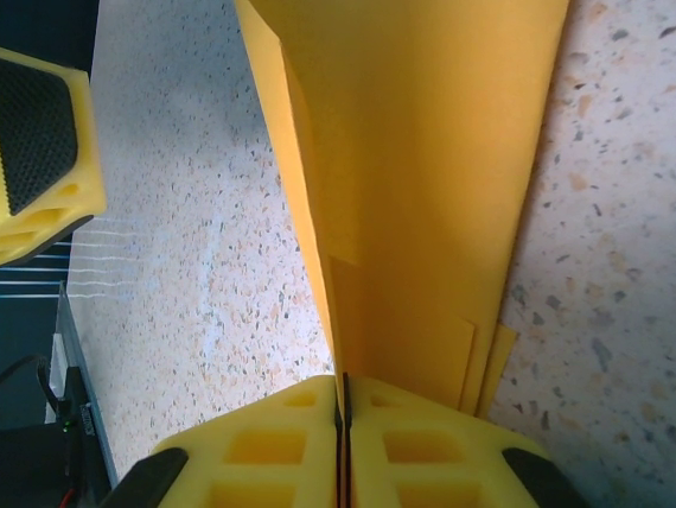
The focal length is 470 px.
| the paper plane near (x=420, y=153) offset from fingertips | 14 millimetres to the right; 46 millimetres up; 18 millimetres forward |
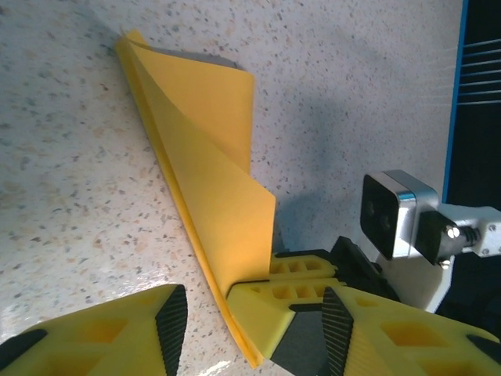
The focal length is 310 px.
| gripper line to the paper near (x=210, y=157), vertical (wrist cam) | 21 millimetres up |
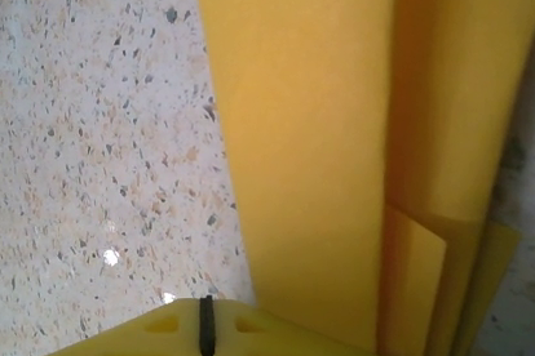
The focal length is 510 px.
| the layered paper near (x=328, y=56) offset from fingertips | 17 millimetres to the right; 50 millimetres up; 4 millimetres forward |
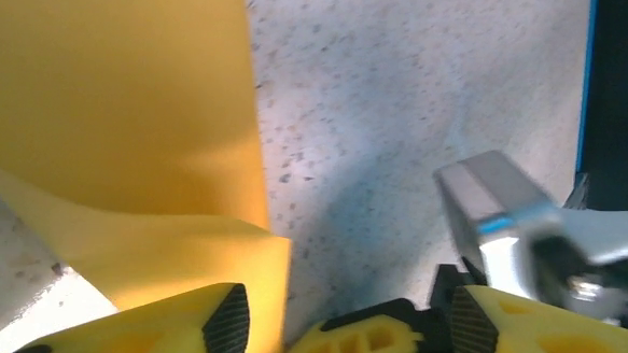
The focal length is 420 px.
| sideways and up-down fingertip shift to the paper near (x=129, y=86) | 55 millimetres to the left; 40 millimetres up |
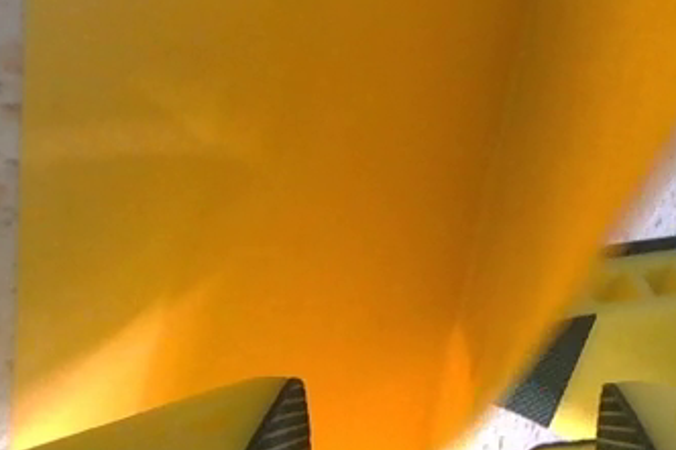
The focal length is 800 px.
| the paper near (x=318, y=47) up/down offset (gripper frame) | 32 millimetres up |
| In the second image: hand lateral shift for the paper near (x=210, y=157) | 21 millimetres to the left |
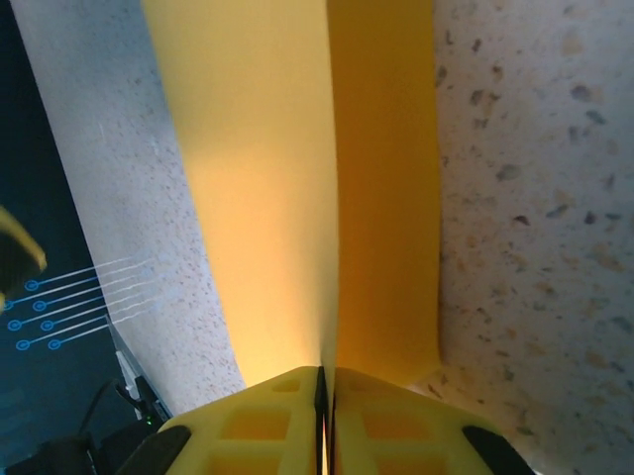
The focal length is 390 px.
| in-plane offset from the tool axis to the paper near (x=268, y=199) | 16 millimetres to the left; 34 millimetres up |
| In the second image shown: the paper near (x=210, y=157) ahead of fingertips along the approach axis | 65 millimetres |
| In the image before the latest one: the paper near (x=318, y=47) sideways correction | 19 millimetres to the left |
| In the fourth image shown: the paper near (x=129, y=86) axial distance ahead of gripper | 30 millimetres |
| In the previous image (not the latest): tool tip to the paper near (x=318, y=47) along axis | 35 millimetres |
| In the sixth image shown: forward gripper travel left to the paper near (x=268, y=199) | 37 millimetres |
